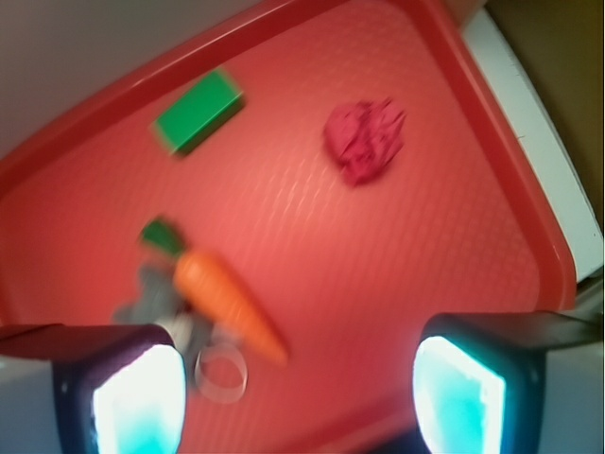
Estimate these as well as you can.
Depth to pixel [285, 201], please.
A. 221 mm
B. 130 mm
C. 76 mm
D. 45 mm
A

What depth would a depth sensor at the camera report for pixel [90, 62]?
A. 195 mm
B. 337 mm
A

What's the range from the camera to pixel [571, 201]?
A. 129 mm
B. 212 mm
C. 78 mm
B

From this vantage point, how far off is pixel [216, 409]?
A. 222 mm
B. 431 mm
A

